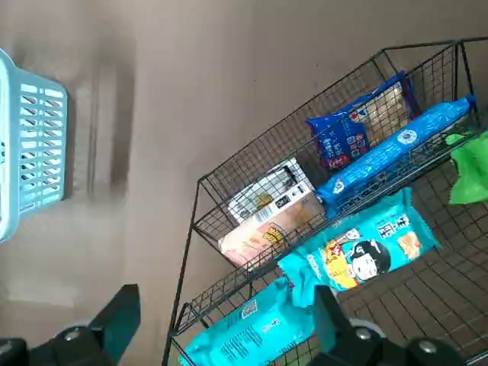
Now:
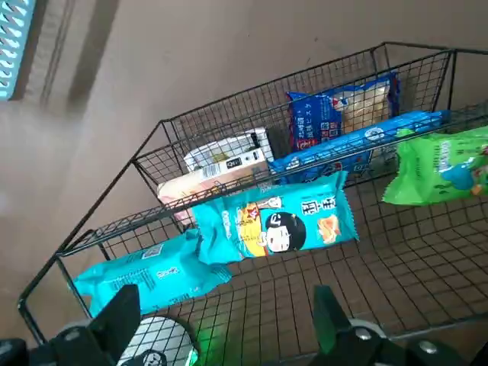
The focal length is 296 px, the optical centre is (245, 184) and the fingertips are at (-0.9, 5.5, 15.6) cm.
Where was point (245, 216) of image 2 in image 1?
[328, 254]
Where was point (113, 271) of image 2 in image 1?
[220, 337]
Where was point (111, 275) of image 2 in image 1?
[219, 341]
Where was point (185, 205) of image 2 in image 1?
[269, 260]
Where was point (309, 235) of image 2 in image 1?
[393, 255]
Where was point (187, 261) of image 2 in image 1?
[284, 310]
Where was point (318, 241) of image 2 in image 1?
[403, 258]
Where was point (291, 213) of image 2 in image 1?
[370, 240]
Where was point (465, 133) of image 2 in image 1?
out of view
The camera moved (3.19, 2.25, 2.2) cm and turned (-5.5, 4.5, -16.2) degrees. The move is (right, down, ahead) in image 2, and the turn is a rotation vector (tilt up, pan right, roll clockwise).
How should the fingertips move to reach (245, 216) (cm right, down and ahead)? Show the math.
In image 1: (328, 254)
Lens distortion: small
Corrected for the turn = (328, 254) rotated by (5.5, -4.5, 16.2) degrees = (284, 240)
Disparity in x = 284 - 245 = 39 px
Pixels from centre = 284 - 245 = 39 px
Depth = (focal length × move right - pixels from centre × move ahead) / disparity = (296 × 3.19 - 39 × 2.2) / 39 = (944.24 - 85.8) / 39 = 858.44 / 39 = 22.0 cm
Right of the camera = (x - centre x) × depth / focal length = (245 - 245) × 22.0 / 296 = 0.0 cm
Down from the camera = (y - centre y) × depth / focal length = (216 - 184) × 22.0 / 296 = 2.4 cm
From the fingertips = (right, down, depth) - fingertips = (0.0, 2.4, 22.0) - (-0.9, 5.5, 15.6) = (0.9, -3.1, 6.4) cm
Would the fingertips close on that exact spot? no
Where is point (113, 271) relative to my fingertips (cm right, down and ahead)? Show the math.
In image 1: (220, 337)
Lens distortion: small
Corrected for the turn = (220, 337) rotated by (5.5, -4.5, 16.2) degrees = (161, 289)
Disparity in x = 161 - 113 = 48 px
Pixels from centre = 161 - 245 = -84 px
Depth = (focal length × move right - pixels from centre × move ahead) / disparity = (296 × 3.19 - (-84) × 2.2) / 48 = (944.24 - (-184.8)) / 48 = 1129.04 / 48 = 23.5 cm
Right of the camera = (x - centre x) × depth / focal length = (113 - 245) × 23.5 / 296 = -10.5 cm
Down from the camera = (y - centre y) × depth / focal length = (271 - 184) × 23.5 / 296 = 6.9 cm
From the fingertips = (right, down, depth) - fingertips = (-10.5, 6.9, 23.5) - (-0.9, 5.5, 15.6) = (-9.6, 1.4, 7.9) cm
Would the fingertips close on that exact spot? no
